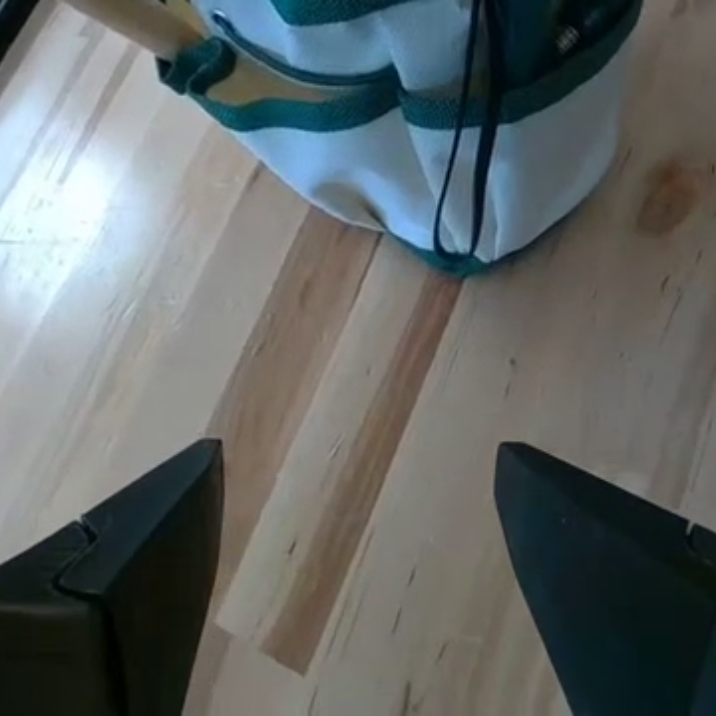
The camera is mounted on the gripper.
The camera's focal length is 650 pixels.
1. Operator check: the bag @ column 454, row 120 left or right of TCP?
Right
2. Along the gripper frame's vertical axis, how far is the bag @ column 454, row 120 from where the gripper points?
Up: 5.8 centimeters
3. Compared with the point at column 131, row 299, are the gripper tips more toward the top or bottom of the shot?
Bottom
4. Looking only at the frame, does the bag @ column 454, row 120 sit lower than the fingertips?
No
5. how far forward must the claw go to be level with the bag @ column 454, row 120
10.4 centimeters
